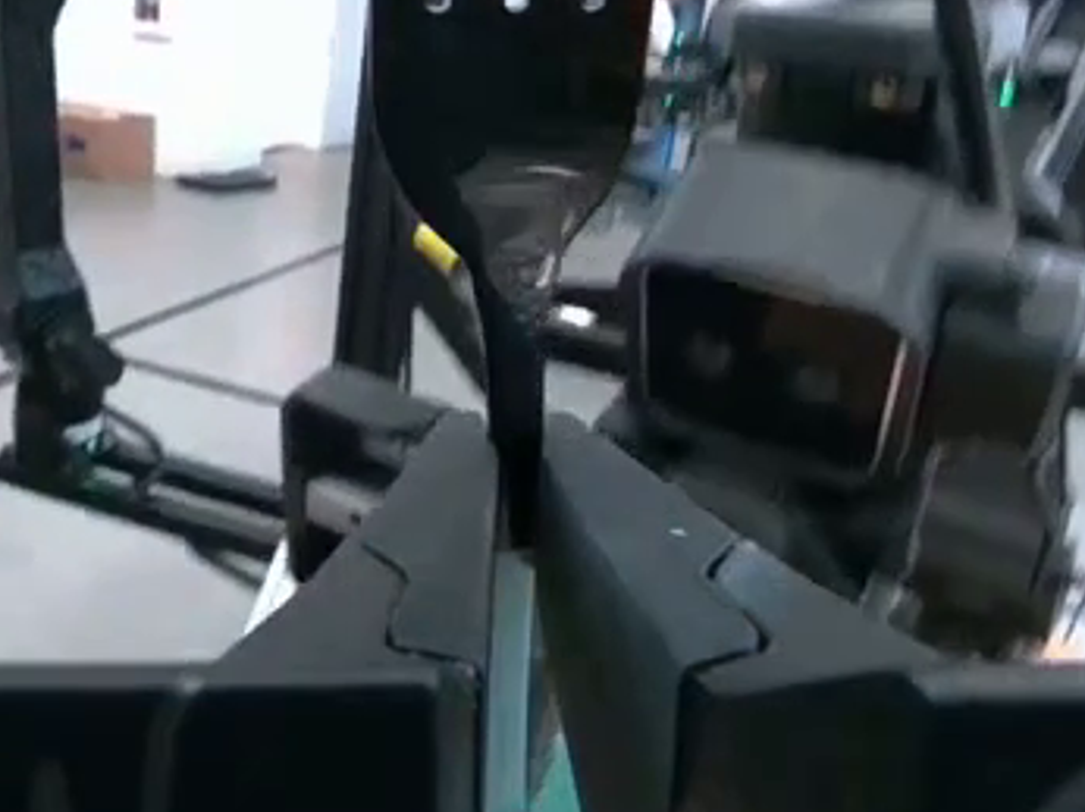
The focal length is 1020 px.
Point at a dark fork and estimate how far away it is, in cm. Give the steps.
Position in the image: (503, 86)
Edges: (367, 75), (631, 128)
Apparent size = sqrt((631 - 367)^2 + (128 - 75)^2) = 269 px
Real size: about 2.9 cm
Depth = focal length * real size / apparent size = 1020 * 2.9 / 269 = 11.0 cm
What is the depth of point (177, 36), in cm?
530.8
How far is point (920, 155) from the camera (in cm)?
21.2
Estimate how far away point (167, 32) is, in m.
5.30
